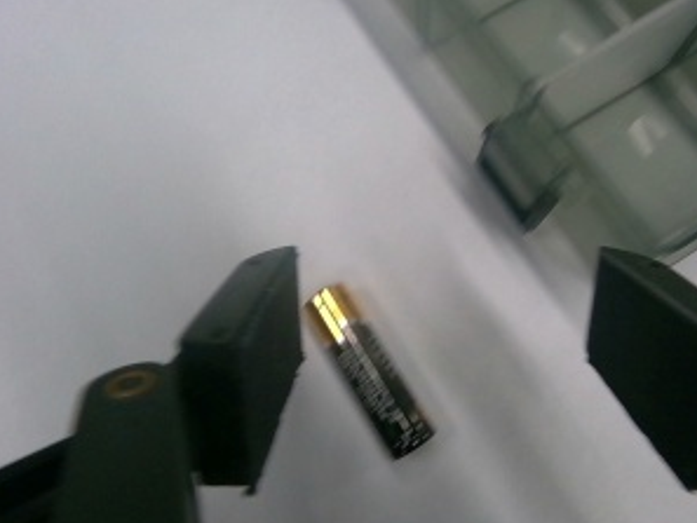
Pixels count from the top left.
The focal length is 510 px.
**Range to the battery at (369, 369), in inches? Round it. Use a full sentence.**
The distance from the camera to the battery at (369, 369) is 6 in.

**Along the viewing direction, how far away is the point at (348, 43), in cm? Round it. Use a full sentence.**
The point at (348, 43) is at a depth of 18 cm.

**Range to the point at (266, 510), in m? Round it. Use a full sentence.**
The range from the camera to the point at (266, 510) is 0.14 m.

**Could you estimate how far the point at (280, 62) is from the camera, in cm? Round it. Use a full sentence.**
The point at (280, 62) appears at a camera distance of 18 cm.

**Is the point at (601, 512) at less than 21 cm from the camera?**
yes

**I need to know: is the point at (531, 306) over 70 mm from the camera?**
yes

